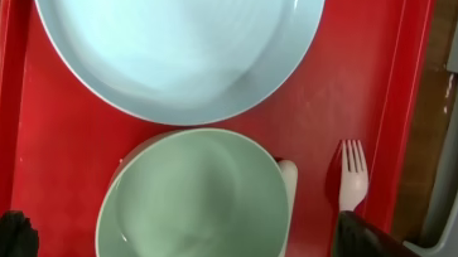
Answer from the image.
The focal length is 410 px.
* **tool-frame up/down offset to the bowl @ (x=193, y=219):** 5 in down
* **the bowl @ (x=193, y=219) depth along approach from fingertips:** 6 in
